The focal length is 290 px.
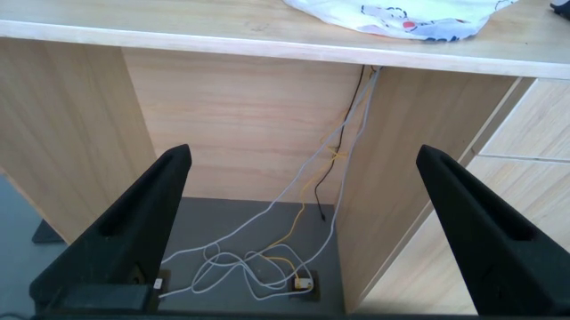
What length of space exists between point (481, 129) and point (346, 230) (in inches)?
29.82

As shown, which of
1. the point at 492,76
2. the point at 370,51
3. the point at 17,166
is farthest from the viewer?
the point at 17,166

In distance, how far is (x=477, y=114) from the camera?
0.47 m

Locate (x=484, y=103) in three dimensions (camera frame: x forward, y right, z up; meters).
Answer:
(0.456, 0.296, 0.092)

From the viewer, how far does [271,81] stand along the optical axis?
0.94 meters

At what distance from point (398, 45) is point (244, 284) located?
102.4 centimetres

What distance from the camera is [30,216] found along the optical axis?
4.131 ft

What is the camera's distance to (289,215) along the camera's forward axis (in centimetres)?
132.4

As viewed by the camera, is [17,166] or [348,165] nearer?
[17,166]

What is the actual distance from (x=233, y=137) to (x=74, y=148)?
1.663ft

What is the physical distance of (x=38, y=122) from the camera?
601 mm

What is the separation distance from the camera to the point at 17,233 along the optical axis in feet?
3.98

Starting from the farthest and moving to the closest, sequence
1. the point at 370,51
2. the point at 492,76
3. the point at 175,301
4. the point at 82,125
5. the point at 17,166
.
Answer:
1. the point at 175,301
2. the point at 82,125
3. the point at 17,166
4. the point at 492,76
5. the point at 370,51

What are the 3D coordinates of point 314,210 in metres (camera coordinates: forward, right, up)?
(1.349, 0.122, -0.205)

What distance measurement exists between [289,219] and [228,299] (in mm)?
402

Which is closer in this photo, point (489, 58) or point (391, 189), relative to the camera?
point (489, 58)

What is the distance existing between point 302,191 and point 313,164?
17.5cm

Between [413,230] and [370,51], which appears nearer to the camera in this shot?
[370,51]

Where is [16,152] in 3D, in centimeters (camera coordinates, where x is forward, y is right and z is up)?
(56.0, -50.7, 2.3)

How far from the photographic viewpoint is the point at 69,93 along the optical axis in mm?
679

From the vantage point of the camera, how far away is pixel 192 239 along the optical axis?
4.050ft

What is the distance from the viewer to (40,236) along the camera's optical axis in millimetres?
1208

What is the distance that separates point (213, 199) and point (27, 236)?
743 millimetres
